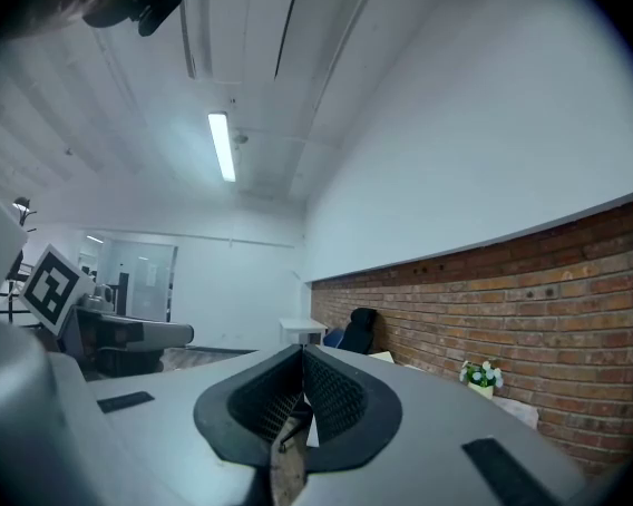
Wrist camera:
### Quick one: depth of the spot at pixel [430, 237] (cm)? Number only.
79.2

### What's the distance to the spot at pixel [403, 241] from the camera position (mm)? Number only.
979

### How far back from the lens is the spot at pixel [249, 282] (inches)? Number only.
114.4

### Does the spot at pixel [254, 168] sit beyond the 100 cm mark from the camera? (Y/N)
Y

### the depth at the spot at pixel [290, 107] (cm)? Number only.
160.9

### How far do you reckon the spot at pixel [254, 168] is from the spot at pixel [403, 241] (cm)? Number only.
267.4

